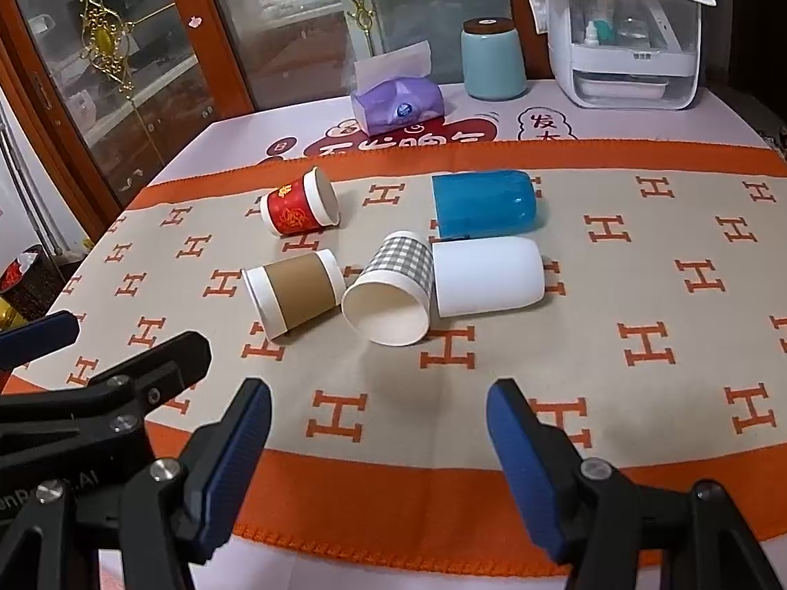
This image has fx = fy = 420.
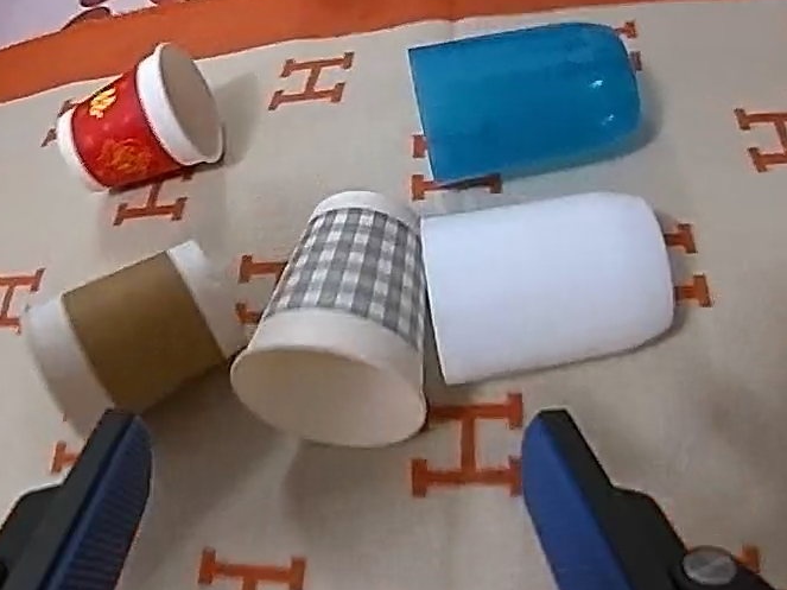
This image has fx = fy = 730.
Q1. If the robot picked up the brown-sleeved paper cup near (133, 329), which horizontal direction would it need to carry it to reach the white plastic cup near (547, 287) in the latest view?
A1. right

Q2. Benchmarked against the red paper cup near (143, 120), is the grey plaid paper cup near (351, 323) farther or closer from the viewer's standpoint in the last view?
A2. closer

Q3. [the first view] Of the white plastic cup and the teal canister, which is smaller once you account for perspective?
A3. the white plastic cup

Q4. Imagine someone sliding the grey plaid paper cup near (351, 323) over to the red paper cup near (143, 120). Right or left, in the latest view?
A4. left

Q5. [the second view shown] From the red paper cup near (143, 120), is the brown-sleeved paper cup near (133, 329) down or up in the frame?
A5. down

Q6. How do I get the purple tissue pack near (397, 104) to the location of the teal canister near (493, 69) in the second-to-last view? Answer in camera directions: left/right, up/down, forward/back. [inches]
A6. 6.4 inches to the right, 2.9 inches up, 0.0 inches back

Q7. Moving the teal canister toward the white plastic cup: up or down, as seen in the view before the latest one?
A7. down

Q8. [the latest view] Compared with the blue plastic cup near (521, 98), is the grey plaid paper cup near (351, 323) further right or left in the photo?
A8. left

